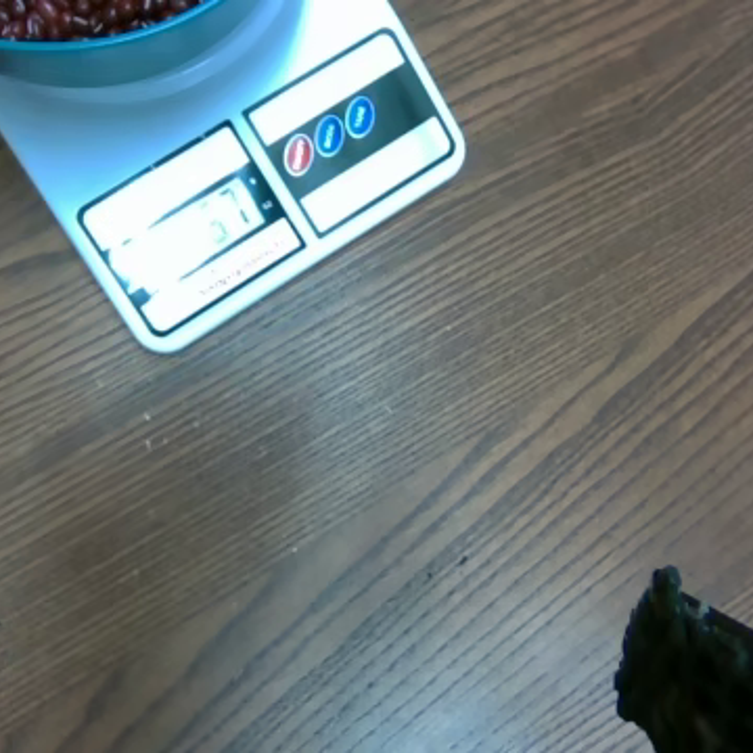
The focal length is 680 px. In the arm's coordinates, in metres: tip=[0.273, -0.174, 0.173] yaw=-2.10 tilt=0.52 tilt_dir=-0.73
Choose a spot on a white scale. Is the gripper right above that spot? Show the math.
White scale: at (214, 170)
Where the gripper would land: (261, 482)
Error right in the image ≈ -0.020 m
Error up in the image ≈ 0.120 m
Image right, in the arm's axes = (cos(yaw), sin(yaw)) = (cos(-2.10), sin(-2.10)) = (-0.505, -0.863)
Image up, in the arm's axes = (-sin(yaw), cos(yaw)) = (0.863, -0.505)
Move = error right * image right + error up * image up = -0.020 * (-0.505, -0.863) + 0.120 * (0.863, -0.505) = (0.114, -0.043) m
New position = tip + move = (0.273, -0.174) + (0.114, -0.043) = (0.387, -0.217) m
Distance to move = sqrt(0.114^2 + (-0.043)^2) = 0.122 m
Lined up (within 0.02 m)? 0.122 >= 0.02, so no
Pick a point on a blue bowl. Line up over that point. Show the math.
Blue bowl: at (111, 61)
Where the gripper would land: (261, 482)
Error right in the image ≈ -0.050 m
Error up in the image ≈ 0.134 m
Image right, in the arm's axes = (cos(yaw), sin(yaw)) = (cos(-2.10), sin(-2.10)) = (-0.505, -0.863)
Image up, in the arm's axes = (-sin(yaw), cos(yaw)) = (0.863, -0.505)
Move = error right * image right + error up * image up = -0.050 * (-0.505, -0.863) + 0.134 * (0.863, -0.505) = (0.141, -0.025) m
New position = tip + move = (0.273, -0.174) + (0.141, -0.025) = (0.414, -0.199) m
Distance to move = sqrt(0.141^2 + (-0.025)^2) = 0.143 m
Lined up before moving (within 0.02 m)? 0.143 >= 0.02, so no
